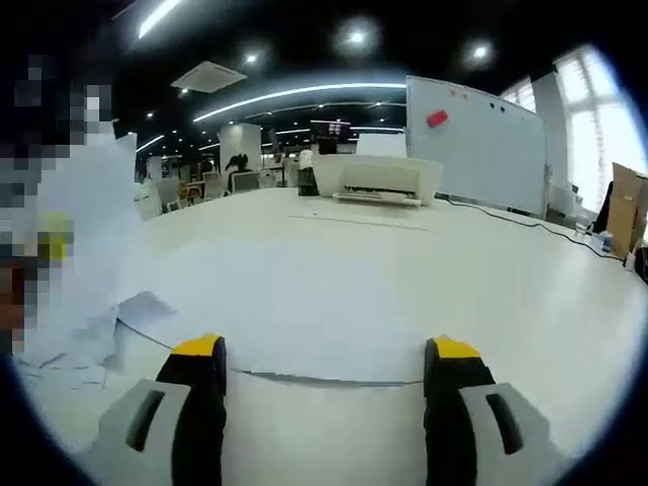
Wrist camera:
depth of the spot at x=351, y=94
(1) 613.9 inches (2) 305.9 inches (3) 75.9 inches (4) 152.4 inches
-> 4
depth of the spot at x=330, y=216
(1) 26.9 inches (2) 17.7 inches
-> 2
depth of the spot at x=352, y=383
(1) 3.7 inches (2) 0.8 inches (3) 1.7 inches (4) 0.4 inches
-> 1
